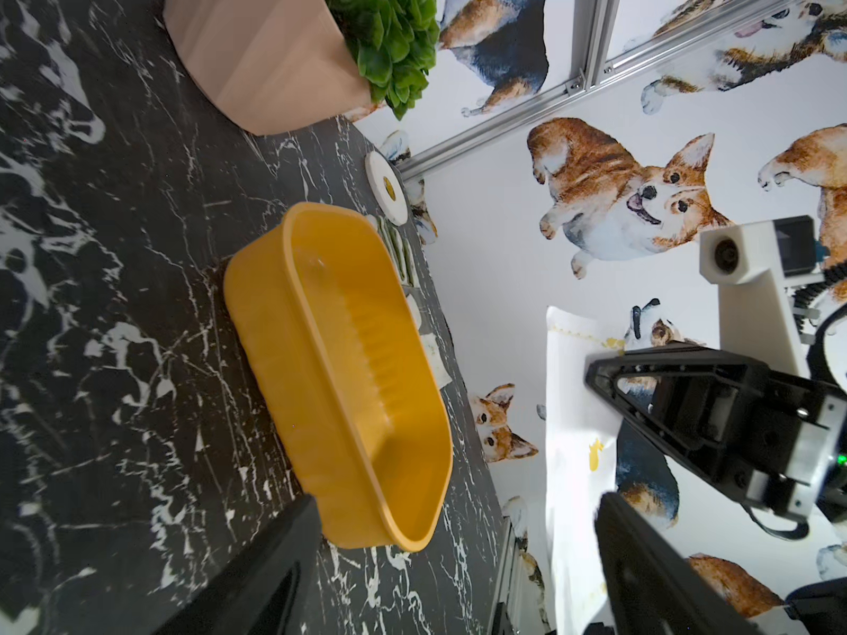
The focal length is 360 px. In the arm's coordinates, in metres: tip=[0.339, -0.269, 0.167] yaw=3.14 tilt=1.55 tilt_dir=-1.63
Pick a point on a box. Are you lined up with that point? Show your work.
Box: at (271, 351)
Going straight down, the gripper lands at: (57, 615)
Offset right in the image: about -0.010 m (as if seen from straight overhead; perspective puts the point's pixel right of the landing spot)
Offset up in the image: about 0.117 m
Image right, in the arm's axes = (cos(yaw), sin(yaw)) = (cos(3.14), sin(3.14)) = (-1.000, 0.002)
Image up, in the arm's axes = (-sin(yaw), cos(yaw)) = (-0.002, -1.000)
Move = offset right * image right + offset up * image up = -0.010 * (-1.000, 0.002) + 0.117 * (-0.002, -1.000) = (0.010, -0.117) m
Target = tip + move = (0.339, -0.269) + (0.010, -0.117) = (0.349, -0.386) m
Length of the move = sqrt(0.010^2 + (-0.117)^2) = 0.117 m
Lined up (within 0.02 m)? 0.117 >= 0.02, so no
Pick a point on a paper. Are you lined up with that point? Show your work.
Paper: at (574, 440)
Going straight down, the gripper lands at: (57, 615)
Offset right in the image: about 0.085 m
Offset up in the image: about 0.079 m
Image right, in the arm's axes = (cos(yaw), sin(yaw)) = (cos(3.14), sin(3.14)) = (-1.000, 0.002)
Image up, in the arm's axes = (-sin(yaw), cos(yaw)) = (-0.002, -1.000)
Move = offset right * image right + offset up * image up = 0.085 * (-1.000, 0.002) + 0.079 * (-0.002, -1.000) = (-0.085, -0.079) m
Target = tip + move = (0.339, -0.269) + (-0.085, -0.079) = (0.254, -0.348) m
Length of the move = sqrt((-0.085)^2 + (-0.079)^2) = 0.116 m
Lined up (within 0.02 m)? 0.116 >= 0.02, so no
